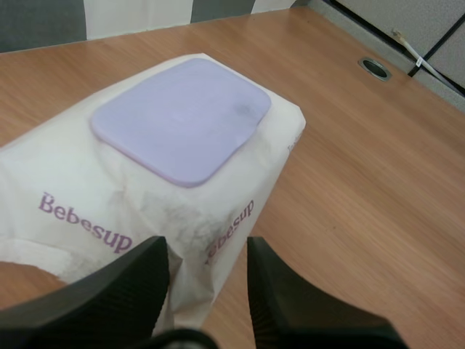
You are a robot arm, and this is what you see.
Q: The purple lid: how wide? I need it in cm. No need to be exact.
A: 7 cm
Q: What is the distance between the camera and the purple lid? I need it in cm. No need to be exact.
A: 15 cm
